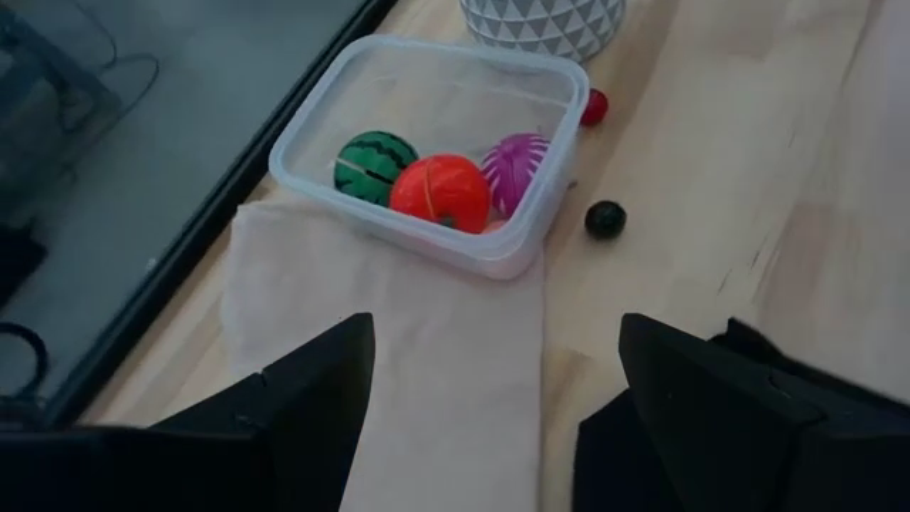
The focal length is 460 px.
In the camera frame, which vertical direction should the end effector take to avoid the green ball at (377, 154): down or up? down
Which way along the left-right axis of the frame is the hand from the green ball at (377, 154)? right
does the red-orange ball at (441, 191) sit more than 1 cm away from the gripper's straight-ahead line? True or false? True.
